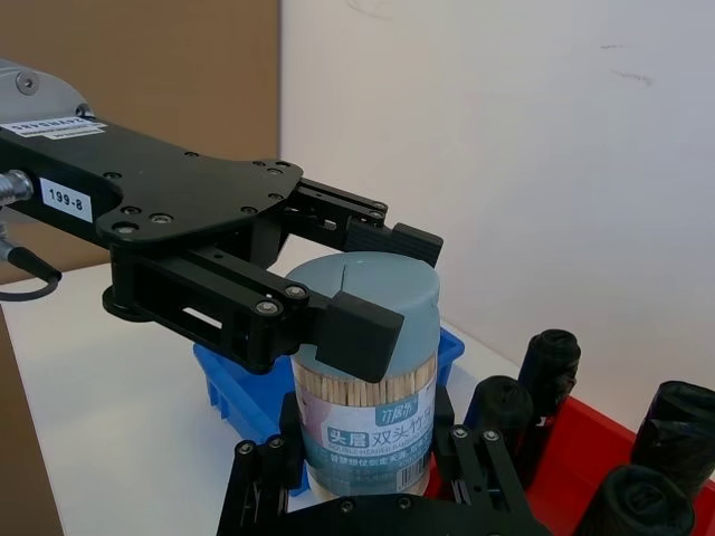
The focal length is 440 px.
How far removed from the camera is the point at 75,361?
0.51 meters

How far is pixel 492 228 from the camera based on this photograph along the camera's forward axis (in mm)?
550

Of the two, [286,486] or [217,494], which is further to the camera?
[217,494]

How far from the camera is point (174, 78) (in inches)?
26.71

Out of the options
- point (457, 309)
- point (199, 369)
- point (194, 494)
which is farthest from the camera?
point (457, 309)

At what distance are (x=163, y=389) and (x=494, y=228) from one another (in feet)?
1.41

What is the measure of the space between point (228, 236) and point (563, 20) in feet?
1.50

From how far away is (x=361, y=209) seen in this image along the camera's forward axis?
16.6 centimetres

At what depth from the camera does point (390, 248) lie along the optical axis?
16.1 cm

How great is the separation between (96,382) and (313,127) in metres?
0.51

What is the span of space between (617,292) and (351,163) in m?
0.43

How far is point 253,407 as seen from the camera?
1.222 ft

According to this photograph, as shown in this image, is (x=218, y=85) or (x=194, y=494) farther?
(x=218, y=85)

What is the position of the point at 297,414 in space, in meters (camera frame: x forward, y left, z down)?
(0.147, 0.019, 0.049)

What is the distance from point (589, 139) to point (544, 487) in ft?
1.13

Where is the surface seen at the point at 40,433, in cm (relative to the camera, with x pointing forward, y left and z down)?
(42.0, 30.4, 15.9)

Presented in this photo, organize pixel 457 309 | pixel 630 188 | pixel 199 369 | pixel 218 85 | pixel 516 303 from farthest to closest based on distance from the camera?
pixel 218 85 > pixel 457 309 > pixel 516 303 > pixel 199 369 > pixel 630 188

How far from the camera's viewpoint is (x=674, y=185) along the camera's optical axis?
0.40m

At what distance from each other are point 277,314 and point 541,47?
1.561ft

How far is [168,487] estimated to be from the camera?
382 mm

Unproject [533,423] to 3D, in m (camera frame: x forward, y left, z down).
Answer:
(0.361, -0.146, 0.128)

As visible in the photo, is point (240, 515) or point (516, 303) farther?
point (516, 303)

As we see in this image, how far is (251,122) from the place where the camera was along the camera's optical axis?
79.1 centimetres
